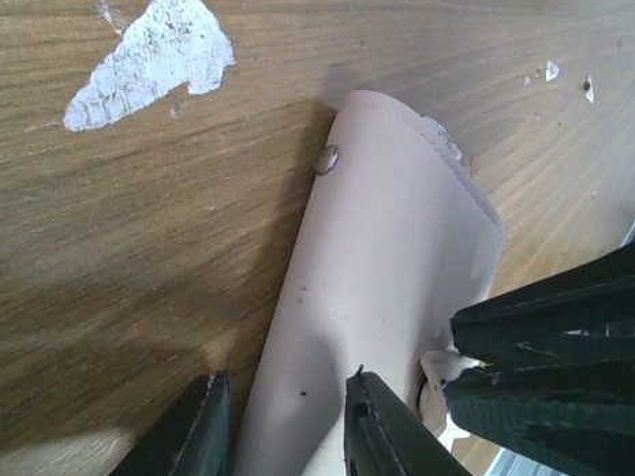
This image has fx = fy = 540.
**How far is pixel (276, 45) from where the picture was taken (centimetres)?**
10.3 cm

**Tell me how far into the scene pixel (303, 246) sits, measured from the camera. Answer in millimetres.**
105 mm

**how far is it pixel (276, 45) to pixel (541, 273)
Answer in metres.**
0.190 m

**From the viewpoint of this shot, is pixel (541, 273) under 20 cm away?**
no

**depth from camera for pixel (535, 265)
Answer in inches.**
9.5 in

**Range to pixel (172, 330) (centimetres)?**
9.0 cm

